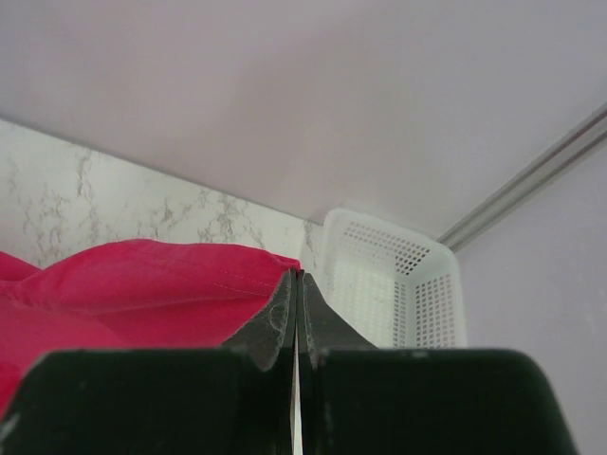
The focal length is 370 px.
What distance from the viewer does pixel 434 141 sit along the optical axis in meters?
0.54

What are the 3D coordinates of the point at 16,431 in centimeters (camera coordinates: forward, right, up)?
(3.0, -2.3, -1.7)

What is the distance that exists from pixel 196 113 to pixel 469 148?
16.18 inches

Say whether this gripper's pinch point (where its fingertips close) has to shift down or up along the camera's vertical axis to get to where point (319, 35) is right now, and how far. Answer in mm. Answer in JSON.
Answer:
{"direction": "up", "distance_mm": 253}

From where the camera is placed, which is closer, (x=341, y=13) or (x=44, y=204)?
(x=341, y=13)

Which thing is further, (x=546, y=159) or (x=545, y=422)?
(x=546, y=159)

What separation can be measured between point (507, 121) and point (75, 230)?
0.66 metres

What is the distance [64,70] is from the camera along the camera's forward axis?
0.55 meters

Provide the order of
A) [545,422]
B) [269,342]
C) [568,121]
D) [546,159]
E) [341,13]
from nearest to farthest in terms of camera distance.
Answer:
[545,422]
[269,342]
[341,13]
[568,121]
[546,159]

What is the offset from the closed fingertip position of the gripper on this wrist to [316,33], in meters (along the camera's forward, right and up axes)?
(0.294, 0.019, 0.255)

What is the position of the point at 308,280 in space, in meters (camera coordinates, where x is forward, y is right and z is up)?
(0.132, 0.002, -0.018)

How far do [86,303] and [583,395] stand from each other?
19.48 inches

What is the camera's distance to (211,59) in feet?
1.62

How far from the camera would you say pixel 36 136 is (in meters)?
0.65

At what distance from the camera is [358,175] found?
619 mm

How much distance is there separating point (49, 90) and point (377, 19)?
1.687 feet

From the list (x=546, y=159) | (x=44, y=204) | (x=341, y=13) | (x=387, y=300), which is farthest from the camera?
(x=387, y=300)

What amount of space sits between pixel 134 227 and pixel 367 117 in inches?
16.48

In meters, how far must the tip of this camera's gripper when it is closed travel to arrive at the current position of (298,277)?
0.01

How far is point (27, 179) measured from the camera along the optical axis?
1.990ft

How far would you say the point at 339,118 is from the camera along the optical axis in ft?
1.75

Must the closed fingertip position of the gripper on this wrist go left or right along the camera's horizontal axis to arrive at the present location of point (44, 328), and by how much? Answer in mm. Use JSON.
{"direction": "left", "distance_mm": 200}

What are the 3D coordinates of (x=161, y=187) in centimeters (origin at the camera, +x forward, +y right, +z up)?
(67.9, -25.7, 7.5)

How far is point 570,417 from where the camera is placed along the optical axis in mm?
399

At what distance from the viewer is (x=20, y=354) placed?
11.03 inches

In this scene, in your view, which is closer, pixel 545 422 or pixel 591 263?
pixel 545 422

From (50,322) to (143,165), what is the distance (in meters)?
0.46
